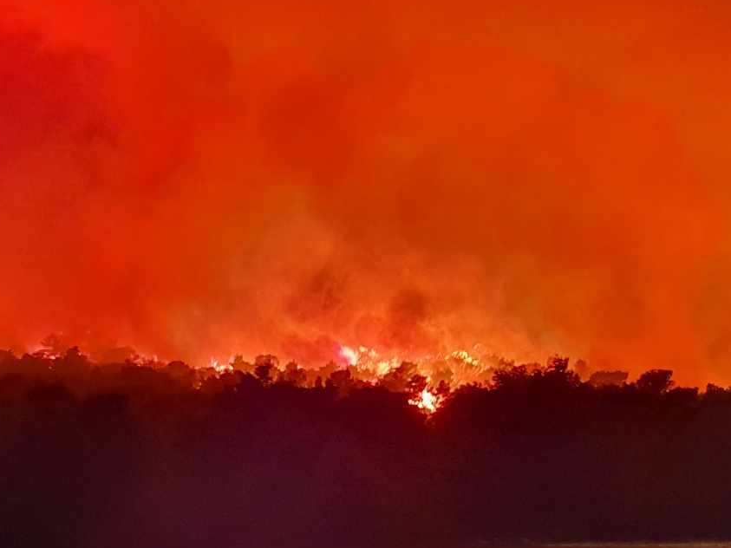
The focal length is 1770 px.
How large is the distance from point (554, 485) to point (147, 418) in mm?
11099

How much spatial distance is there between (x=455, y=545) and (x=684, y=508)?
38.0 ft

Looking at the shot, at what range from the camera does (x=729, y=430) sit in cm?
4415

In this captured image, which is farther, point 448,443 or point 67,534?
point 448,443

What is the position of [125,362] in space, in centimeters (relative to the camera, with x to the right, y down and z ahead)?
(-583, 216, 4288)

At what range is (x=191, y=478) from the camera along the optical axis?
1424 inches

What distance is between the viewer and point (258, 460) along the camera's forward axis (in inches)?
1471

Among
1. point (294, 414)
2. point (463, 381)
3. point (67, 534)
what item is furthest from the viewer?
point (463, 381)

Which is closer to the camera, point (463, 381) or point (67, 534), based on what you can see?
point (67, 534)

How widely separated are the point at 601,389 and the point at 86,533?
16.4m

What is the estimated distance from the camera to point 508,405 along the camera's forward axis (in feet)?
140

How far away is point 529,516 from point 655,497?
3.82 meters

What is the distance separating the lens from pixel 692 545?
104 ft

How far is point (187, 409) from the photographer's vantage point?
37.1m

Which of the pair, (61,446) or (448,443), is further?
(448,443)

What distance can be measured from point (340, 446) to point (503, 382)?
21.8 ft

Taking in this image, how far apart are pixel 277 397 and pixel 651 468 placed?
10.3 metres

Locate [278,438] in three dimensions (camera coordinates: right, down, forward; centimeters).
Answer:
(-186, 354, 3801)

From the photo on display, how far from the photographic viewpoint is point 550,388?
4389cm

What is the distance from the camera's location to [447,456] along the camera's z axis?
1611 inches

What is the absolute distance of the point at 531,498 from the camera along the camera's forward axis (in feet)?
137

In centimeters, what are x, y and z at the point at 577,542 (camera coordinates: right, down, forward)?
(403, 509, 3353)

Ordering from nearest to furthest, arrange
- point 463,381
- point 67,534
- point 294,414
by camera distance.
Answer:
point 67,534 < point 294,414 < point 463,381
